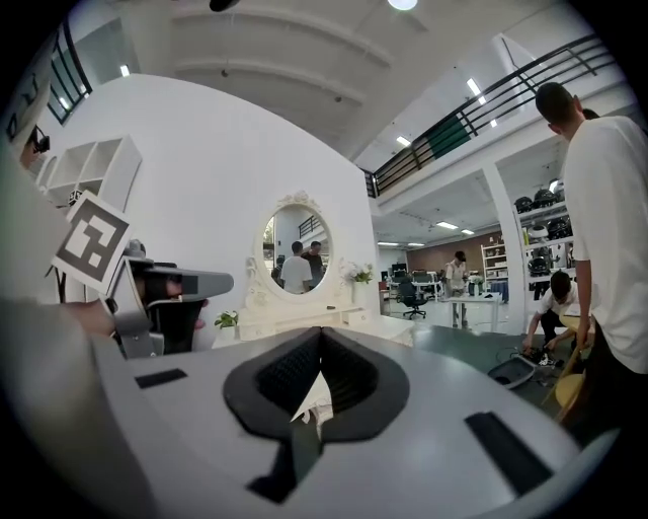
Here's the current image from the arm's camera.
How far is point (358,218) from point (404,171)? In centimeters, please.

~282.6 cm.

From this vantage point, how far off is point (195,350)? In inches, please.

~22.2 in.

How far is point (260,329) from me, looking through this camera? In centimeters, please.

~63.9 cm.

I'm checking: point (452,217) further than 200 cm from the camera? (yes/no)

Yes.

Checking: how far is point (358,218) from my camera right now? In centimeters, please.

~124.3 cm.

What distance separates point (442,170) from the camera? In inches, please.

~80.9 in.

